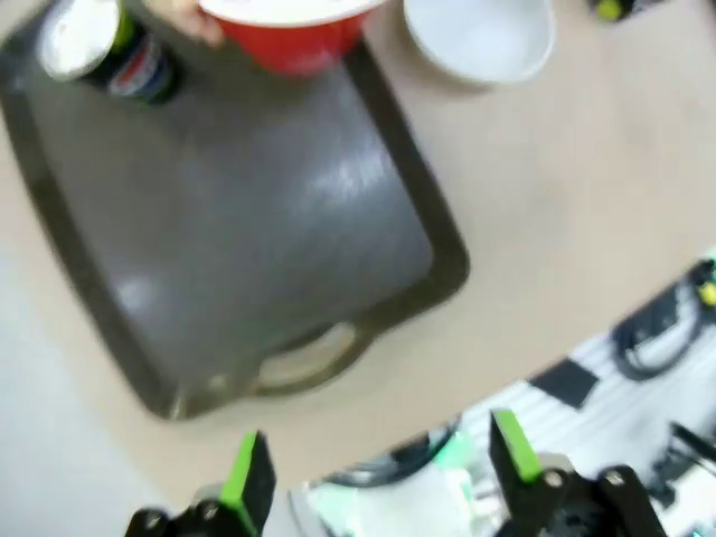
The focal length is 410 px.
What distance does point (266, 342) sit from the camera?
0.310 meters

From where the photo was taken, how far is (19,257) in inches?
10.40

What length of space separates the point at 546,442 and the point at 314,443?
407 mm

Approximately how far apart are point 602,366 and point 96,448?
0.648 meters

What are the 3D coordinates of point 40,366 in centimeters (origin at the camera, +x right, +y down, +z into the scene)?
(-27.6, 8.0, 28.3)

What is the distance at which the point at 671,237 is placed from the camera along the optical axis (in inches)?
12.87

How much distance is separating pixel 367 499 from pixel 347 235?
13.47 inches

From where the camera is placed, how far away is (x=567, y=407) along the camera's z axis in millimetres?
519

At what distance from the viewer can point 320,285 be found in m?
0.307

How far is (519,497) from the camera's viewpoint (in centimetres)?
8.5

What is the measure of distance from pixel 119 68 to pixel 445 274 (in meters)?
0.261

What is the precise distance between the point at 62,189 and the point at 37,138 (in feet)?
0.176

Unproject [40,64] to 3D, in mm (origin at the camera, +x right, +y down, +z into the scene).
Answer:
(-259, -179, 235)

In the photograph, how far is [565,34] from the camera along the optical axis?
278 mm

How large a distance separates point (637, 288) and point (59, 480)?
62.1cm

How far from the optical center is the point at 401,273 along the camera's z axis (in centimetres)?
31.2

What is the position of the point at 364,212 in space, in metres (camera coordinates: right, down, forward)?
(0.011, -0.048, 0.298)

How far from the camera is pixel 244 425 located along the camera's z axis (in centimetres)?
32.0
